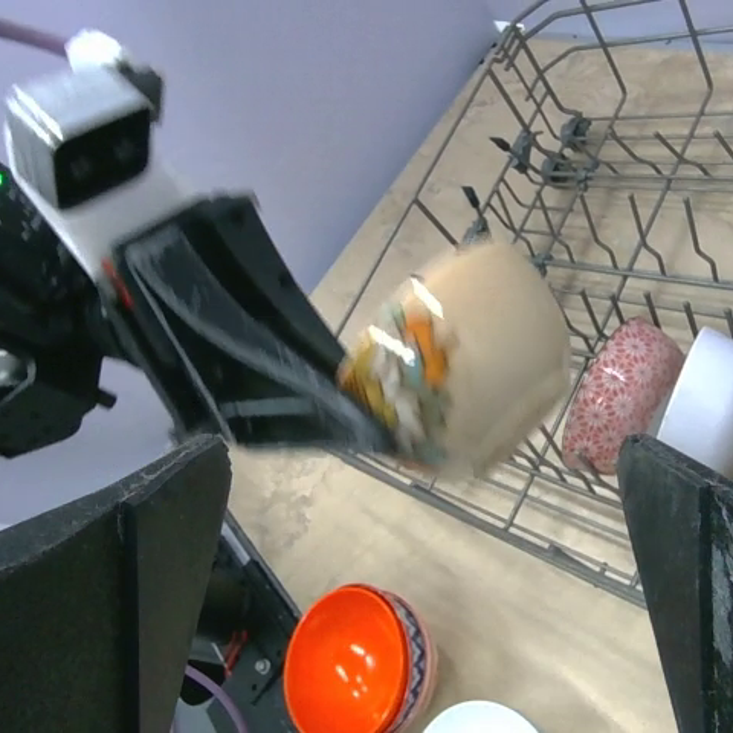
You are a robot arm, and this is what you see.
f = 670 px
Relative to the jaws, the side-to-side position of the red-patterned bowl near 626,382 is 4.8 in right.
The forward distance from the fingertips along the gripper's pointing direction to the red-patterned bowl near 626,382 is 6.7 in.
